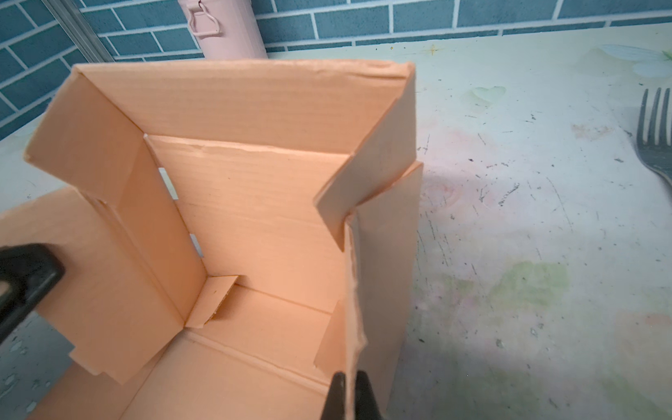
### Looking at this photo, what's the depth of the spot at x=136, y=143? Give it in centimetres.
Approximately 15.0 centimetres

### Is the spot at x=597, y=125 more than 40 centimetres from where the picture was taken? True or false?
False

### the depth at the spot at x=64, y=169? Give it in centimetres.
Approximately 12.4 centimetres

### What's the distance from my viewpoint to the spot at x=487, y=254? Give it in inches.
Approximately 7.3 inches

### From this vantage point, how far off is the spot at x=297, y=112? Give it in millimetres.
Approximately 110 millimetres

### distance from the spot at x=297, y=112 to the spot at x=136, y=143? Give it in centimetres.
Approximately 9.7 centimetres

